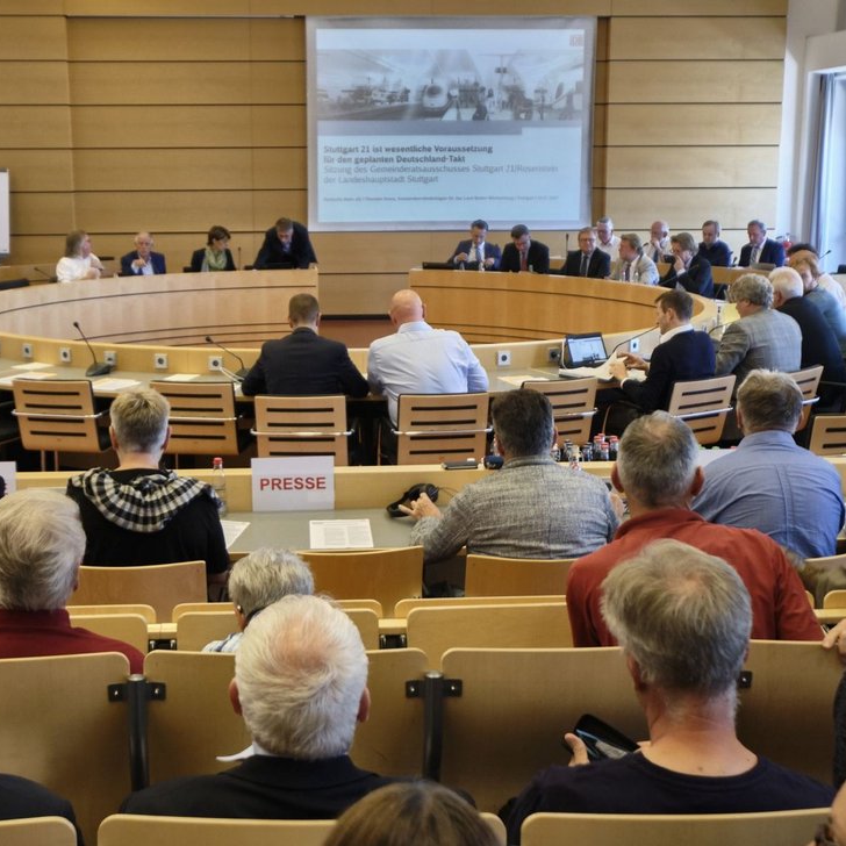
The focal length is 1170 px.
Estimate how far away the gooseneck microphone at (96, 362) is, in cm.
716.4
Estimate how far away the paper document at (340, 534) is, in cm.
385.9
